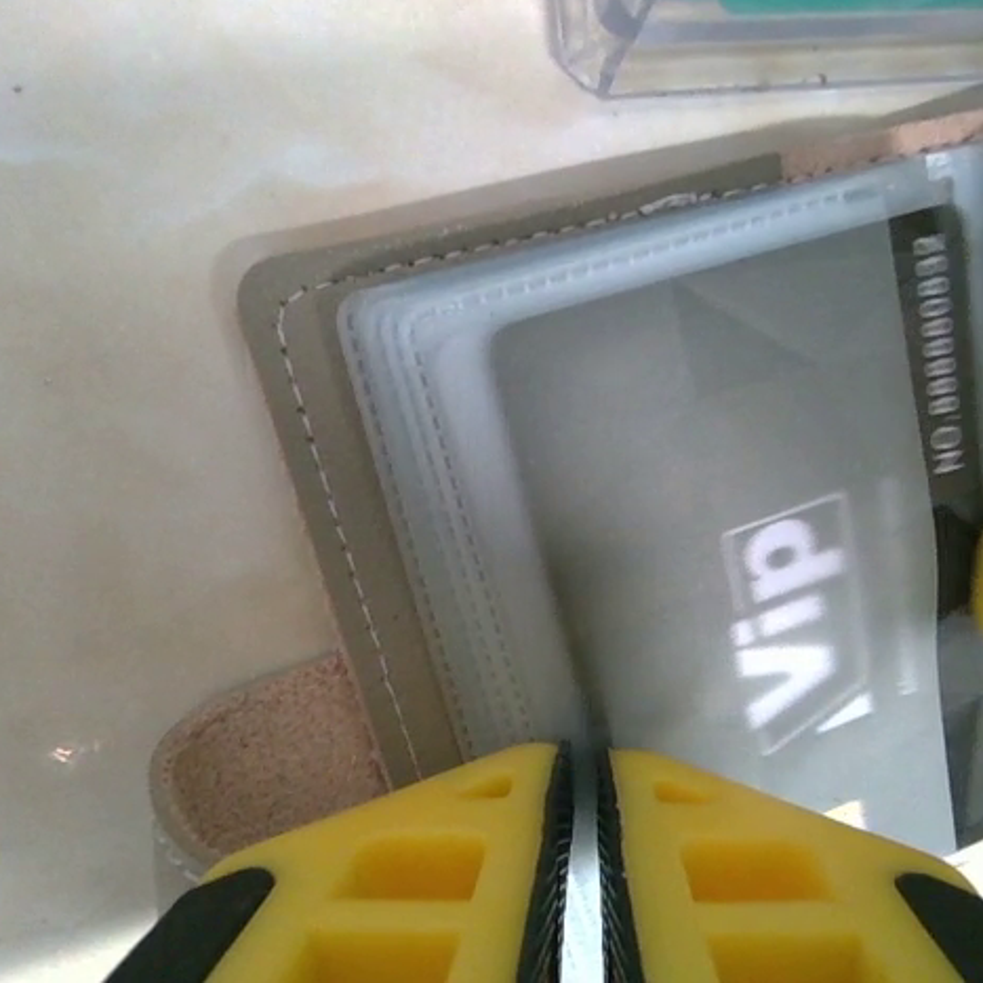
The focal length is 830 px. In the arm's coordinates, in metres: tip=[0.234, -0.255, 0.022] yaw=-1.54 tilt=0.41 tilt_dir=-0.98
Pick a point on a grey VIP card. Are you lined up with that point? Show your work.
Grey VIP card: at (760, 607)
Spot straight below the gripper: (584, 787)
Offset right in the image: about 0.020 m
Offset up in the image: about 0.020 m
Image right, in the arm's axes = (cos(yaw), sin(yaw)) = (cos(-1.54), sin(-1.54)) = (0.031, -1.000)
Image up, in the arm's axes = (-sin(yaw), cos(yaw)) = (1.000, 0.031)
Move = offset right * image right + offset up * image up = 0.020 * (0.031, -1.000) + 0.020 * (1.000, 0.031) = (0.021, -0.019) m
Goal = tip + move = (0.234, -0.255) + (0.021, -0.019) = (0.255, -0.274) m
Distance to move = sqrt(0.021^2 + (-0.019)^2) = 0.028 m
Lined up (within 0.02 m)? 0.028 >= 0.02, so no
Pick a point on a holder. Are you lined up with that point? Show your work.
Holder: at (316, 518)
Spot straight below the gripper: (584, 787)
Offset right in the image: about -0.027 m
Offset up in the image: about 0.032 m
Image right, in the arm's axes = (cos(yaw), sin(yaw)) = (cos(-1.54), sin(-1.54)) = (0.031, -1.000)
Image up, in the arm's axes = (-sin(yaw), cos(yaw)) = (1.000, 0.031)
Move = offset right * image right + offset up * image up = -0.027 * (0.031, -1.000) + 0.032 * (1.000, 0.031) = (0.031, 0.028) m
Goal = tip + move = (0.234, -0.255) + (0.031, 0.028) = (0.265, -0.227) m
Distance to move = sqrt(0.031^2 + 0.028^2) = 0.042 m
Lined up (within 0.02 m)? 0.042 >= 0.02, so no
